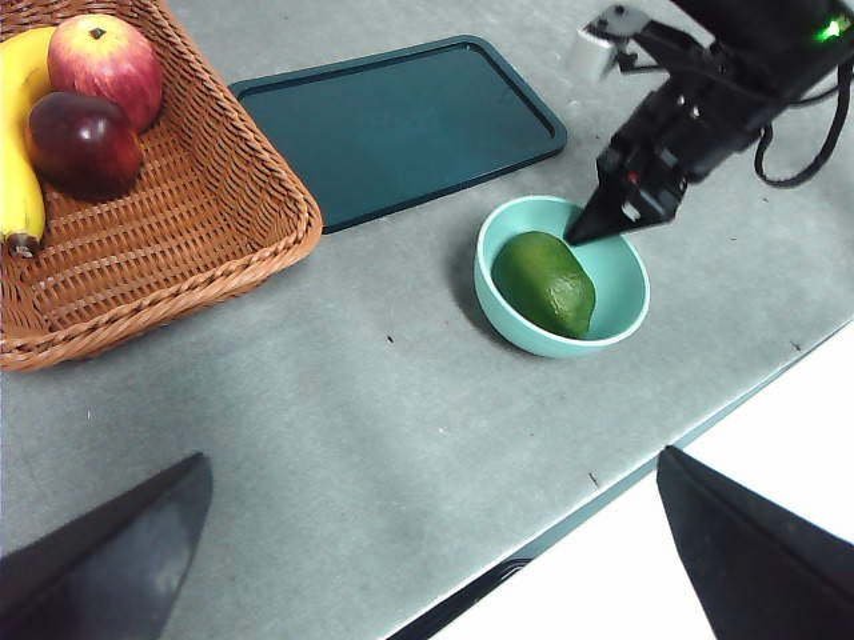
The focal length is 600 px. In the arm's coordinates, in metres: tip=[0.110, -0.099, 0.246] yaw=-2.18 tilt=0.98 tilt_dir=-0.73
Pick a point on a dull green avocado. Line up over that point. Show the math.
Dull green avocado: pixel (545, 283)
Going straight down, the gripper lands at: (360, 637)
Error right in the picture ≈ 0.104 m
Error up in the picture ≈ 0.204 m
Picture right, in the arm's axes = (cos(yaw), sin(yaw)) = (cos(-2.18), sin(-2.18)) = (-0.572, -0.820)
Picture up, in the arm's axes = (-sin(yaw), cos(yaw)) = (0.820, -0.572)
Move = error right · picture right + error up · picture up = 0.104 · (-0.572, -0.820) + 0.204 · (0.820, -0.572) = (0.108, -0.202) m
Goal = tip + move = (0.110, -0.099) + (0.108, -0.202) = (0.218, -0.301) m
Length of the move = √(0.108² + (-0.202)²) = 0.229 m
Lined up to begin with (within 0.02 m)? 0.229 ≥ 0.02, so no
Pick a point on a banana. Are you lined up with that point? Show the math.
Banana: pixel (15, 147)
Going straight down, the gripper lands at: (360, 637)
Error right in the picture ≈ -0.232 m
Error up in the picture ≈ 0.254 m
Picture right, in the arm's axes = (cos(yaw), sin(yaw)) = (cos(-2.18), sin(-2.18)) = (-0.572, -0.820)
Picture up, in the arm's axes = (-sin(yaw), cos(yaw)) = (0.820, -0.572)
Move = error right · picture right + error up · picture up = -0.232 · (-0.572, -0.820) + 0.254 · (0.820, -0.572) = (0.341, 0.045) m
Goal = tip + move = (0.110, -0.099) + (0.341, 0.045) = (0.451, -0.054) m
Length of the move = √(0.341² + 0.045²) = 0.344 m
Lined up (within 0.02 m)? 0.344 ≥ 0.02, so no
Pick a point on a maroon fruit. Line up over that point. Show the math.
Maroon fruit: pixel (82, 140)
Going straight down, the gripper lands at: (360, 637)
Error right in the picture ≈ -0.189 m
Error up in the picture ≈ 0.251 m
Picture right, in the arm's axes = (cos(yaw), sin(yaw)) = (cos(-2.18), sin(-2.18)) = (-0.572, -0.820)
Picture up, in the arm's axes = (-sin(yaw), cos(yaw)) = (0.820, -0.572)
Move = error right · picture right + error up · picture up = -0.189 · (-0.572, -0.820) + 0.251 · (0.820, -0.572) = (0.314, 0.011) m
Goal = tip + move = (0.110, -0.099) + (0.314, 0.011) = (0.424, -0.088) m
Length of the move = √(0.314² + 0.011²) = 0.314 m
Lined up to begin with (within 0.02 m)? 0.314 ≥ 0.02, so no
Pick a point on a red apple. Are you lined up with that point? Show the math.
Red apple: pixel (104, 68)
Going straight down, the gripper lands at: (360, 637)
Error right in the picture ≈ -0.191 m
Error up in the picture ≈ 0.308 m
Picture right, in the arm's axes = (cos(yaw), sin(yaw)) = (cos(-2.18), sin(-2.18)) = (-0.572, -0.820)
Picture up, in the arm's axes = (-sin(yaw), cos(yaw)) = (0.820, -0.572)
Move = error right · picture right + error up · picture up = -0.191 · (-0.572, -0.820) + 0.308 · (0.820, -0.572) = (0.362, -0.020) m
Goal = tip + move = (0.110, -0.099) + (0.362, -0.020) = (0.472, -0.119) m
Length of the move = √(0.362² + (-0.020)²) = 0.363 m
Lined up (within 0.02 m)? 0.363 ≥ 0.02, so no
